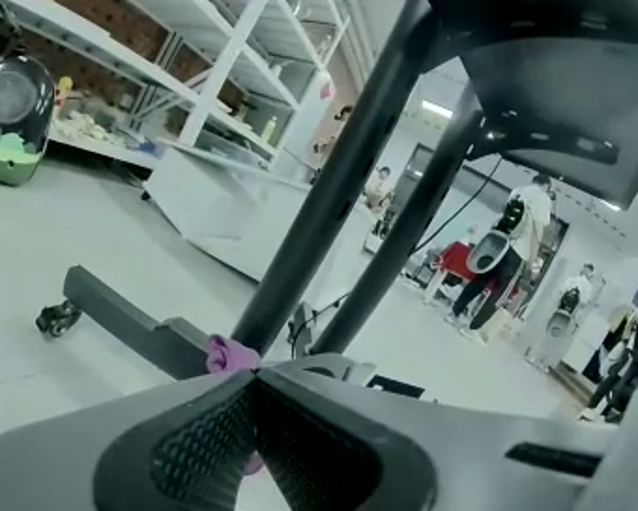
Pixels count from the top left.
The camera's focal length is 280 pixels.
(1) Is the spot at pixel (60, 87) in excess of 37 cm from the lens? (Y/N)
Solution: Y
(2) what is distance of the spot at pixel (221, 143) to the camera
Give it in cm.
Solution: 192.0 cm
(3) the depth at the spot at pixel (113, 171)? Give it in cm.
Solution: 132.0 cm
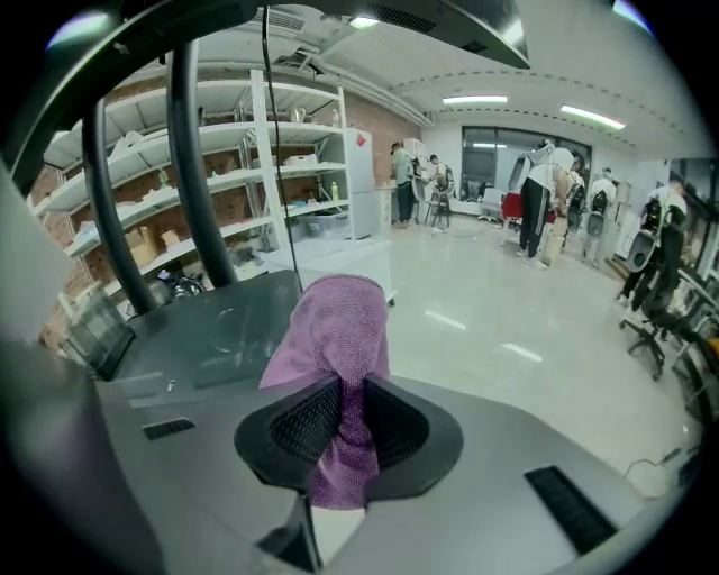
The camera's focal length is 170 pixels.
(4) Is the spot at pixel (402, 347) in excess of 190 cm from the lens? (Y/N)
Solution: N
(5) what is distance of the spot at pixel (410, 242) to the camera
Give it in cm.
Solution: 231.7 cm
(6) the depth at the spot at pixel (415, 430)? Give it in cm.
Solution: 6.0 cm
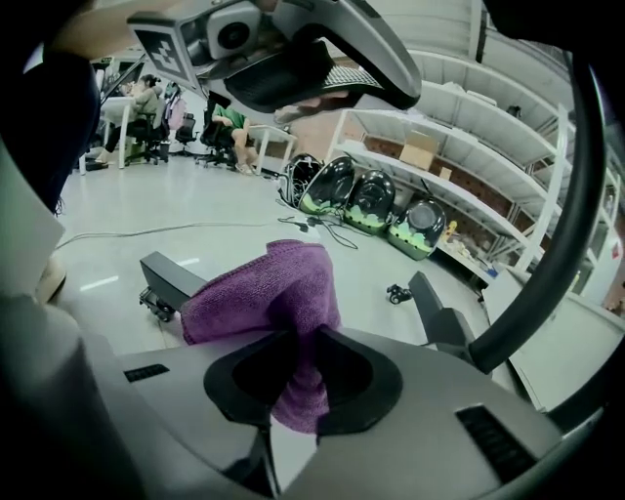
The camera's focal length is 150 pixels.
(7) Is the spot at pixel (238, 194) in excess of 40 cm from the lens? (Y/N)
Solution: Y
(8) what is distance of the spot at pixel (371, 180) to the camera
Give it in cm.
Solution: 83.7 cm
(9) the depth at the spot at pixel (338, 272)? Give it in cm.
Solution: 45.2 cm
